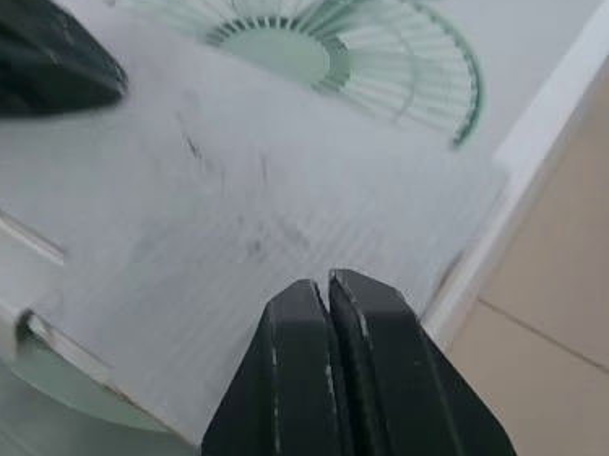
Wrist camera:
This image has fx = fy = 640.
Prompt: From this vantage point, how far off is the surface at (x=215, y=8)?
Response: 18.3 cm.

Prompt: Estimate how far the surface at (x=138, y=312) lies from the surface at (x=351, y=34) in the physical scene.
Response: 10.7 cm.

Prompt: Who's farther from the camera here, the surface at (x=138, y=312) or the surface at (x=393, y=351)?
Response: The surface at (x=138, y=312).

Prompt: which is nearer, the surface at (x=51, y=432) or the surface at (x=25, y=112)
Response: The surface at (x=25, y=112).

